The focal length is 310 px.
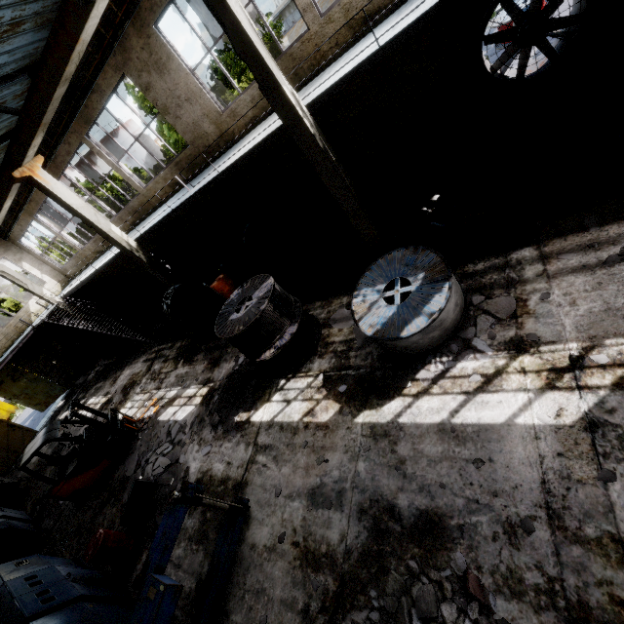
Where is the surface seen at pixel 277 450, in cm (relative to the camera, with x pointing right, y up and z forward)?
(-77, -308, 693)

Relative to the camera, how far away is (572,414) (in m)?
4.21

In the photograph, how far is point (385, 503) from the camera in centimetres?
495

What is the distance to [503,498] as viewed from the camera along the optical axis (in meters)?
4.12

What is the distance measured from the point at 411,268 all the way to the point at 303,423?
159 inches

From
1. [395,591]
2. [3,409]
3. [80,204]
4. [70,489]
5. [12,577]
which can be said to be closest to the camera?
[395,591]

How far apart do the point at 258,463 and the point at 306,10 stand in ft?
36.1

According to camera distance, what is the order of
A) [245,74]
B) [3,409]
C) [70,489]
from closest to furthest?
1. [70,489]
2. [245,74]
3. [3,409]

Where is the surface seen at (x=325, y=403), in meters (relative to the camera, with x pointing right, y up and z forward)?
(0.29, -2.02, 6.92)

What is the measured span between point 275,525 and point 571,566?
4.48m

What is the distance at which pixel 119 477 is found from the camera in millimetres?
10289

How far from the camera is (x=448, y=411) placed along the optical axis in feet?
17.1

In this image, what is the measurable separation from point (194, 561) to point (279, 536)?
7.57ft

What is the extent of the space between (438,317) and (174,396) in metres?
9.83

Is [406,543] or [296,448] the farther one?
[296,448]

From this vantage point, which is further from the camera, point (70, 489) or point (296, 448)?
point (70, 489)

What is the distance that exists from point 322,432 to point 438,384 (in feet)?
8.34

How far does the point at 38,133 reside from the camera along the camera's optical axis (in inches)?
354

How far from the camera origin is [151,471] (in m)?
8.88

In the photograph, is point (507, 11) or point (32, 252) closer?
point (507, 11)

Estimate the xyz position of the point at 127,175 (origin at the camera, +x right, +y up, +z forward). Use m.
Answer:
(-7.87, 5.80, 13.30)

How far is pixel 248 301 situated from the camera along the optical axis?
28.2ft

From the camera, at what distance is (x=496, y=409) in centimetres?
480
